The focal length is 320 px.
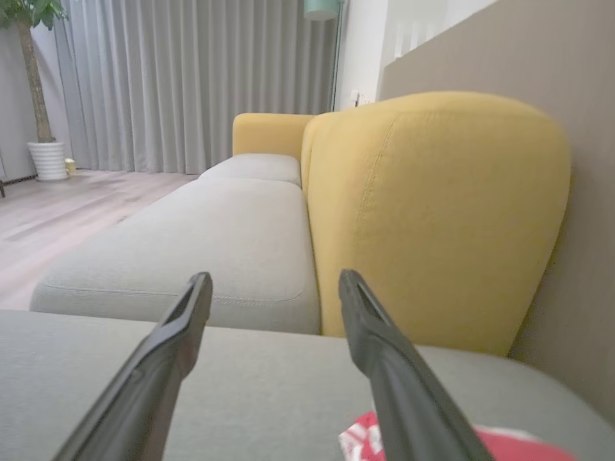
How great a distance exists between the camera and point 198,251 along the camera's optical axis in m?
0.65

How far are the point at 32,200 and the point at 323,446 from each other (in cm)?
292.9

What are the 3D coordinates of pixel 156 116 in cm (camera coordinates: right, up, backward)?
(-169.4, 128.2, -347.8)

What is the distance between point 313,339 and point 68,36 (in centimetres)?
431.5

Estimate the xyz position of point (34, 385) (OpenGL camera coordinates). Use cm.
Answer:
(-26.5, -15.0, -26.3)

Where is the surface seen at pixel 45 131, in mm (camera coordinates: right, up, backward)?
(-2539, 978, -2842)

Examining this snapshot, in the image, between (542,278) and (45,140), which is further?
(45,140)

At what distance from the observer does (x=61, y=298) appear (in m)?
0.52

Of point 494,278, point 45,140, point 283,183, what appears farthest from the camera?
point 45,140

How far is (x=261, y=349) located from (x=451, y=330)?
31.1 cm

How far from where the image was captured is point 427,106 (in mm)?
448

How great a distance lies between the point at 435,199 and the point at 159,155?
3.78m

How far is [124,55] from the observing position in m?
3.25

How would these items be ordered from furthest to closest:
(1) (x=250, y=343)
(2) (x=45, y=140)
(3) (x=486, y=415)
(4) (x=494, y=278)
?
(2) (x=45, y=140), (4) (x=494, y=278), (1) (x=250, y=343), (3) (x=486, y=415)

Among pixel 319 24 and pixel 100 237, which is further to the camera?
pixel 319 24

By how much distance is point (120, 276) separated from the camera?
1.807ft

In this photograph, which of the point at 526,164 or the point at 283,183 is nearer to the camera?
the point at 526,164

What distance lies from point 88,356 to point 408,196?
437 millimetres

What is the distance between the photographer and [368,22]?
6.605 ft

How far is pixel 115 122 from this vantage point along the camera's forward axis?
344.7 centimetres

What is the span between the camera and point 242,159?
219.2 cm

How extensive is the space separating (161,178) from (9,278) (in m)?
2.30

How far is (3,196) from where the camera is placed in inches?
87.89
